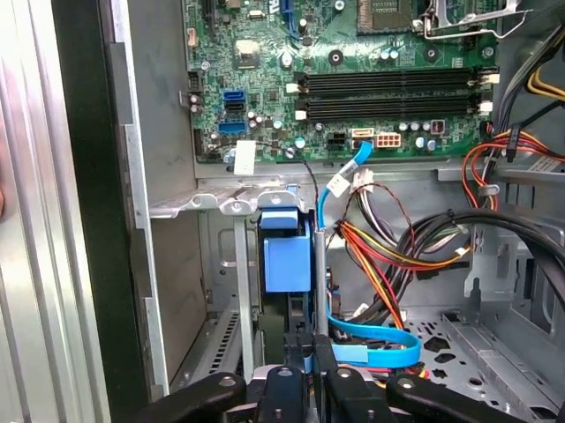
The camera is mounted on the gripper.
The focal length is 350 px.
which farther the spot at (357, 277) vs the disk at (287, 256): the spot at (357, 277)
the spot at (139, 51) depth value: 20.8 cm
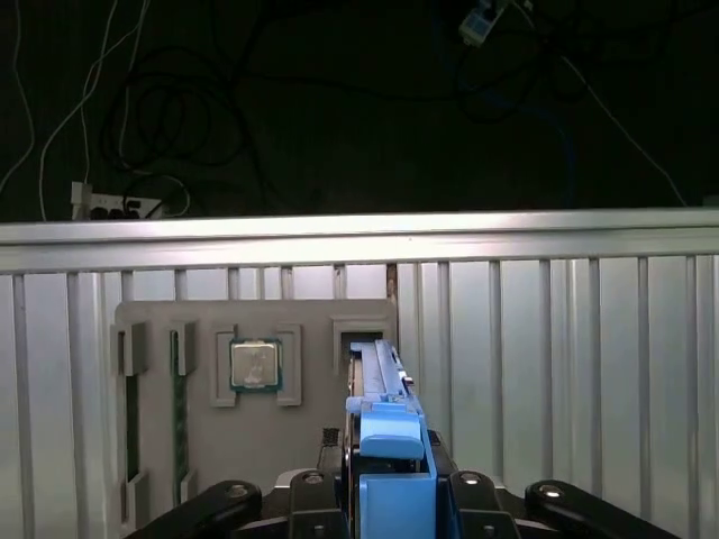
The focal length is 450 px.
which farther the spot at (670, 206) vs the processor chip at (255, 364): the spot at (670, 206)
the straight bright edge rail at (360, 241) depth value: 33.9 cm
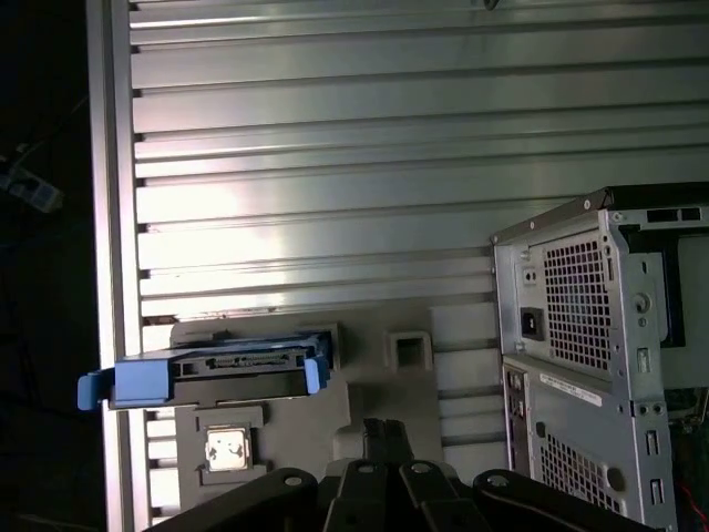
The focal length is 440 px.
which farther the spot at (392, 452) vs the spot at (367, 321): the spot at (367, 321)
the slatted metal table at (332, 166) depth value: 38.0 cm
